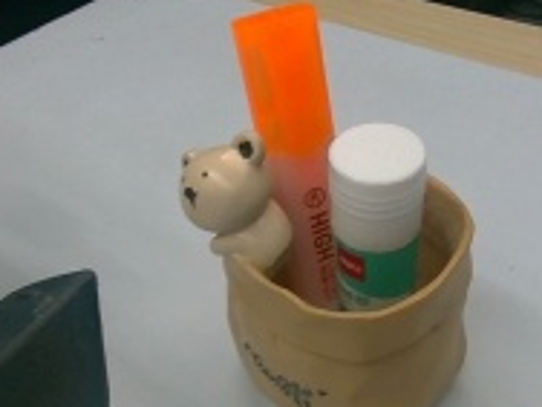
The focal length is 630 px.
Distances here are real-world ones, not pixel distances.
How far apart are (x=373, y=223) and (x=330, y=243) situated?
0.155ft

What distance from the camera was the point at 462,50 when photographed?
1.451 feet

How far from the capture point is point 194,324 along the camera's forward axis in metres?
0.266

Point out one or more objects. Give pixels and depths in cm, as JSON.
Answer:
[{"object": "tan pen cup", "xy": [356, 359], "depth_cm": 16.7}, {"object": "orange highlighter", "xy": [286, 116], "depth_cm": 18.4}, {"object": "white-capped glue stick", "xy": [376, 209], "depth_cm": 16.0}]

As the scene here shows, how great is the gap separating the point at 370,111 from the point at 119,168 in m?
0.147

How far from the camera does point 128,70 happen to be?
0.454 meters

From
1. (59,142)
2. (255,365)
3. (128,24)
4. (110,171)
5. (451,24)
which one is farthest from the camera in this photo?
(128,24)

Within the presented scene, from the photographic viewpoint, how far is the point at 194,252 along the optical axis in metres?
0.300

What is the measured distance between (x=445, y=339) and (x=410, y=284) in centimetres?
2.0

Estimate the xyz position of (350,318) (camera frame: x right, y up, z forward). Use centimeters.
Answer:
(2.1, -3.0, 15.8)

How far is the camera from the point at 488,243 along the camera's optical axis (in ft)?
0.891

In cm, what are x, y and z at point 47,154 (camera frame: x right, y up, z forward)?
(-13.2, 2.8, 38.8)

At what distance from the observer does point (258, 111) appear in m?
0.186

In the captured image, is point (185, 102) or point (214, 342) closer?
point (214, 342)

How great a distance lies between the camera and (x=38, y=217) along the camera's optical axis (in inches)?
13.45

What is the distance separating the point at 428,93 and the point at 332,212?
0.728ft

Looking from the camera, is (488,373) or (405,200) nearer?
(405,200)

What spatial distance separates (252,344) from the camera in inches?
7.88
